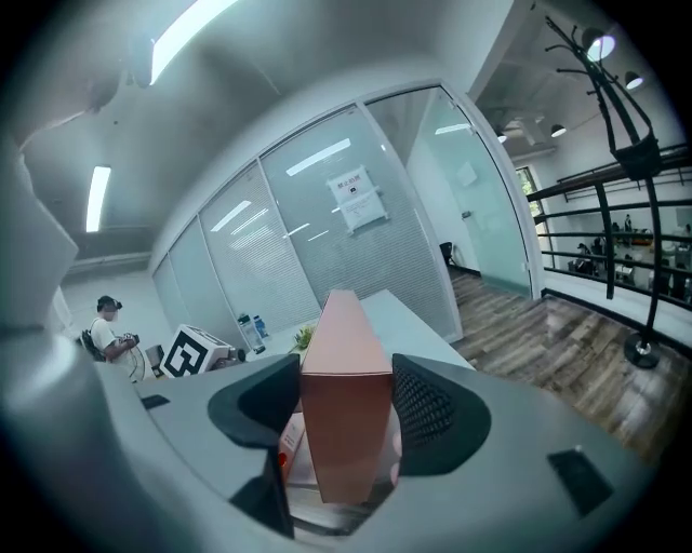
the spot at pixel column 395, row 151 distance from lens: 111.5 centimetres.
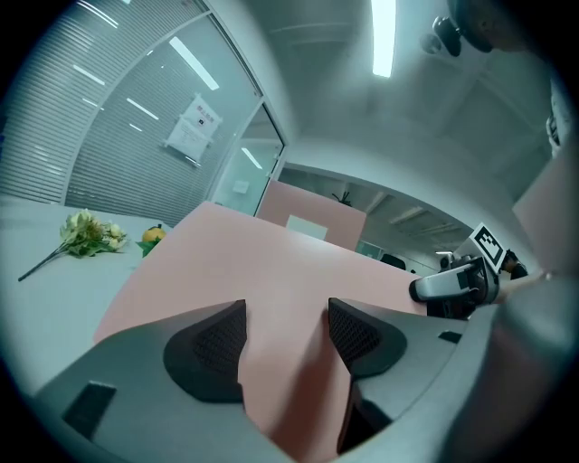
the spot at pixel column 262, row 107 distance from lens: 134.6 centimetres.
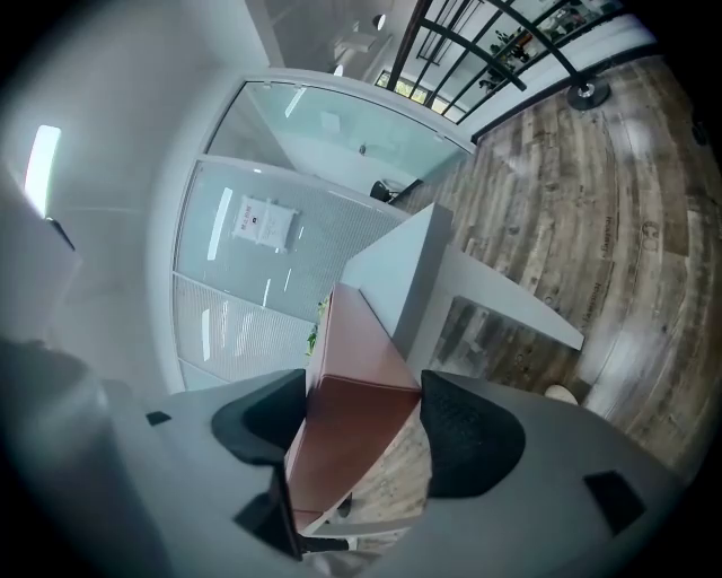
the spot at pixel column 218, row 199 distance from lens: 109.7 centimetres.
